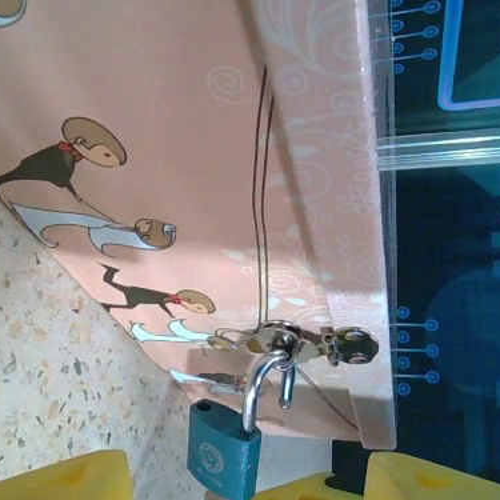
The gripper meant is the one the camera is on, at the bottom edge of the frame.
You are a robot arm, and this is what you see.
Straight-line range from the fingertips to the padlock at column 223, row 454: 6.4 centimeters.
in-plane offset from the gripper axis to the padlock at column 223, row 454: 0.7 centimeters left, 4.2 centimeters down.
